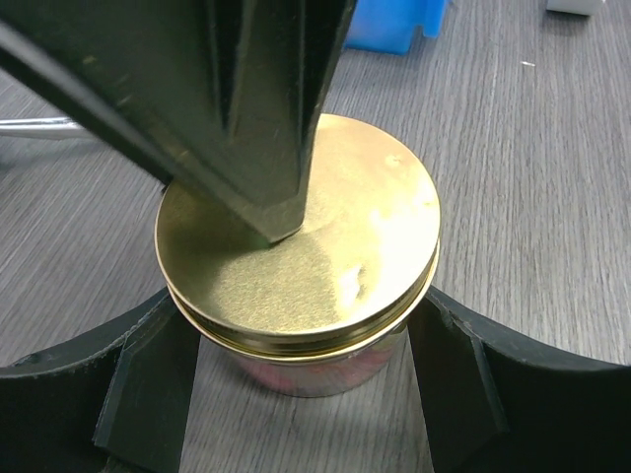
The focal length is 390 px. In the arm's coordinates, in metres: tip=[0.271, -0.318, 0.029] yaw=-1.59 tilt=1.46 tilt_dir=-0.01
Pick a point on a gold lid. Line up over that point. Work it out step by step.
Gold lid: pixel (312, 293)
Where the gripper would land: (307, 286)
Error right in the image: about 0.006 m
Error up in the image: about -0.026 m
Image right, in the arm's axes = (cos(yaw), sin(yaw)) = (cos(-1.59), sin(-1.59)) = (-0.019, -1.000)
Image up, in the arm's axes = (-sin(yaw), cos(yaw)) = (1.000, -0.019)
Move = error right * image right + error up * image up = 0.006 * (-0.019, -1.000) + (-0.026) * (1.000, -0.019) = (-0.026, -0.006) m
Goal = tip + move = (0.271, -0.318) + (-0.026, -0.006) = (0.245, -0.324) m
Distance to move = sqrt((-0.026)^2 + (-0.006)^2) = 0.027 m
Lined up before moving (within 0.02 m)? 0.027 >= 0.02, so no
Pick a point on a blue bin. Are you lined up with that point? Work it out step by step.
Blue bin: pixel (385, 25)
Where the gripper would land: (307, 286)
Error right in the image: about 0.049 m
Error up in the image: about 0.173 m
Image right, in the arm's axes = (cos(yaw), sin(yaw)) = (cos(-1.59), sin(-1.59)) = (-0.019, -1.000)
Image up, in the arm's axes = (-sin(yaw), cos(yaw)) = (1.000, -0.019)
Move = error right * image right + error up * image up = 0.049 * (-0.019, -1.000) + 0.173 * (1.000, -0.019) = (0.172, -0.052) m
Goal = tip + move = (0.271, -0.318) + (0.172, -0.052) = (0.443, -0.370) m
Distance to move = sqrt(0.172^2 + (-0.052)^2) = 0.180 m
Lined up (within 0.02 m)? 0.180 >= 0.02, so no
